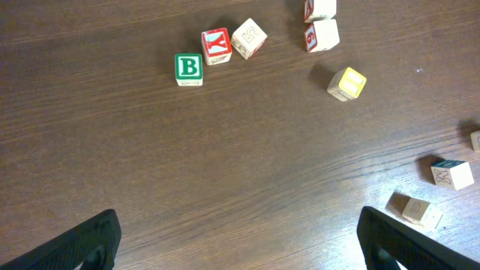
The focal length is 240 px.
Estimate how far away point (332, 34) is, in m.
0.305
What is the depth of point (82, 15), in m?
0.288
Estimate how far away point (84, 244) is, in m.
0.074
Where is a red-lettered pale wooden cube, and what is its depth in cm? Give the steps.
Position in the image: (322, 37)
Endpoints: (305, 38), (337, 33)
Span in pixels = √((337 − 305)² + (38 − 33)²) = 32 px
Actual span ≈ 3.9 cm
Depth = focal length × actual span / span in pixels = 240 × 3.9 / 32 = 29.2 cm
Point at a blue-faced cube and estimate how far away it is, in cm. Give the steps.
Position in the image: (451, 171)
Endpoints: (448, 160), (456, 189)
Span in pixels = √((456 − 448)² + (189 − 160)²) = 30 px
Actual span ≈ 3.9 cm
Depth = focal length × actual span / span in pixels = 240 × 3.9 / 30 = 31.2 cm
